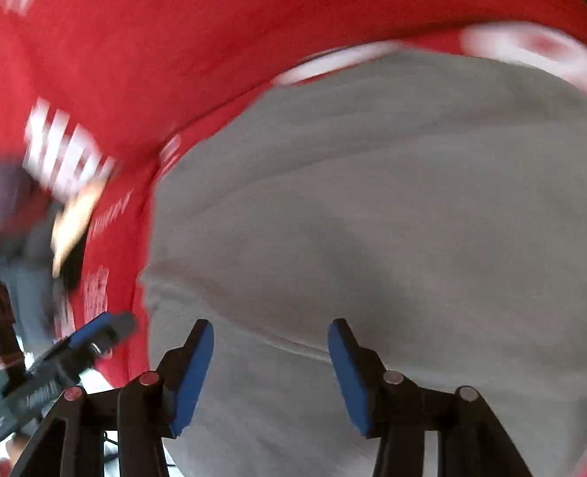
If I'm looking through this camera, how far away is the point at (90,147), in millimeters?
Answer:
391 millimeters.
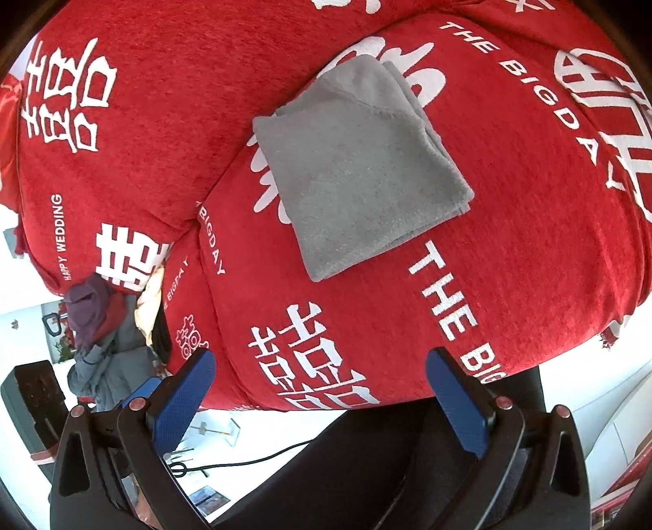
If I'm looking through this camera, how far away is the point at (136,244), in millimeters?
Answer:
586 millimeters.
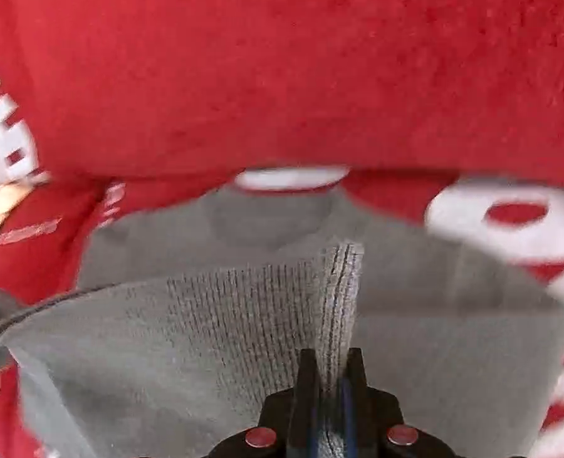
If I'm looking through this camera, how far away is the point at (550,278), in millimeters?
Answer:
198 millimeters.
